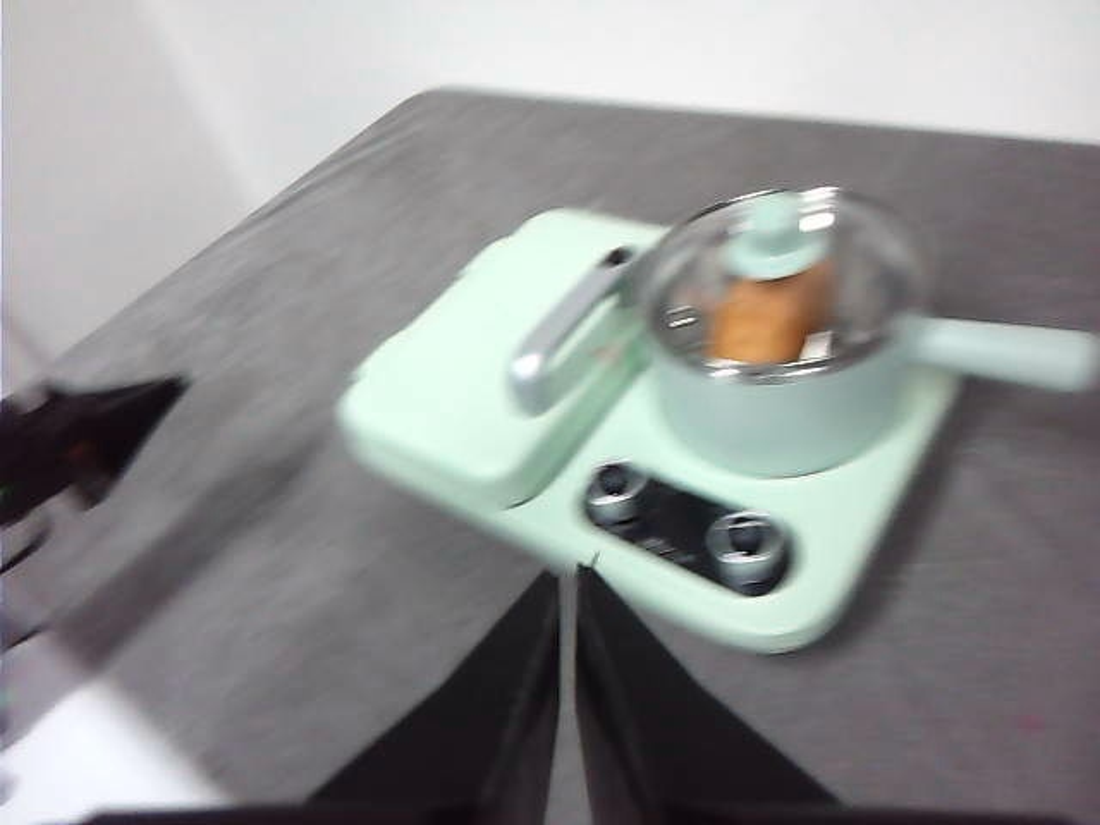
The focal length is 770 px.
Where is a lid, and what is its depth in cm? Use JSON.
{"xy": [781, 284], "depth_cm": 43.0}
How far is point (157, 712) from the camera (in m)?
0.50
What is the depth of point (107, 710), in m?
0.51
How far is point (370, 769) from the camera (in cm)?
7.2
